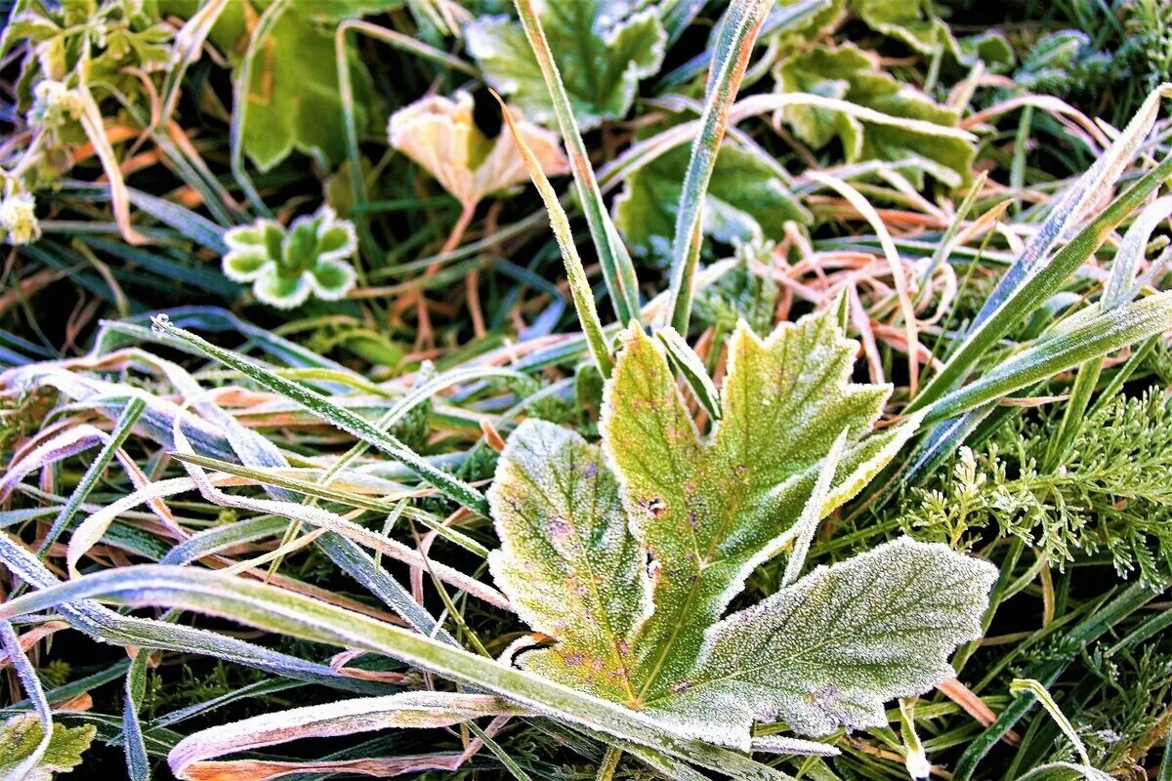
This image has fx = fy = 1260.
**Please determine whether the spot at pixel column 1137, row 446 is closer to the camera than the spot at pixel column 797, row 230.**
Yes

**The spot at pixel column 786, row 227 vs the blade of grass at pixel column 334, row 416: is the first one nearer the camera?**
No

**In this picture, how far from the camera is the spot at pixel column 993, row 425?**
8.1 inches

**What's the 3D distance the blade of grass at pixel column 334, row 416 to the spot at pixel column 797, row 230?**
4.4 inches

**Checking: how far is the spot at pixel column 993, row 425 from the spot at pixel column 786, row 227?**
2.8 inches

